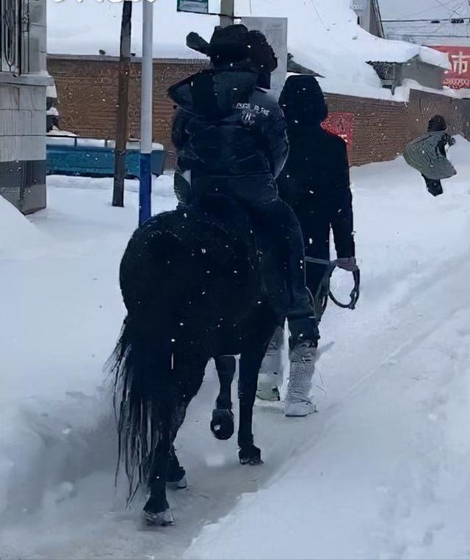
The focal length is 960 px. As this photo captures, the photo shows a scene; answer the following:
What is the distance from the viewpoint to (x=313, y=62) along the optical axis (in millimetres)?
28766

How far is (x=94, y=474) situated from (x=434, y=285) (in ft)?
19.7

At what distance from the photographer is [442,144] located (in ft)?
35.5

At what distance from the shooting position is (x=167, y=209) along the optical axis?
15.7 m

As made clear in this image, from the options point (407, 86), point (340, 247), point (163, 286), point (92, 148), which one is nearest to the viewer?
point (163, 286)

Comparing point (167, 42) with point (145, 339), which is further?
point (167, 42)

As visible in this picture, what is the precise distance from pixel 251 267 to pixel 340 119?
1918 cm

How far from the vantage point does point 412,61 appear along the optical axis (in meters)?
36.8

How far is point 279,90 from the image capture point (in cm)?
862

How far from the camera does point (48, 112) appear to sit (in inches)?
893

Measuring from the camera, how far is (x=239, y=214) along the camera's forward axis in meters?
4.62

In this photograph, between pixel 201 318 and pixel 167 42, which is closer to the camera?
pixel 201 318

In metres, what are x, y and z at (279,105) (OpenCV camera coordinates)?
(0.25, -0.97, 5.31)

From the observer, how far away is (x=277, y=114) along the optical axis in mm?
4711

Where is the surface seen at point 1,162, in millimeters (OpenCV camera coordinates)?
(-3019, -1521, 12359)

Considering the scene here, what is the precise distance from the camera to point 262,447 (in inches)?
210

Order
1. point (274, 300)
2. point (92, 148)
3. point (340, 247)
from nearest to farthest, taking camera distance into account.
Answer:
point (274, 300) → point (340, 247) → point (92, 148)

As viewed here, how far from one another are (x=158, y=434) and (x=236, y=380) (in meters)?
2.31

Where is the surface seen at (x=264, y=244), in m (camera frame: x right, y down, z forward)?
(0.15, -0.18, 4.95)

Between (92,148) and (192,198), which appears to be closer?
(192,198)

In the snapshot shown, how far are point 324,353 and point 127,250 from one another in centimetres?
340

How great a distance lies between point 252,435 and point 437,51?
3799cm

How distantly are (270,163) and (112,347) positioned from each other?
2.04 meters
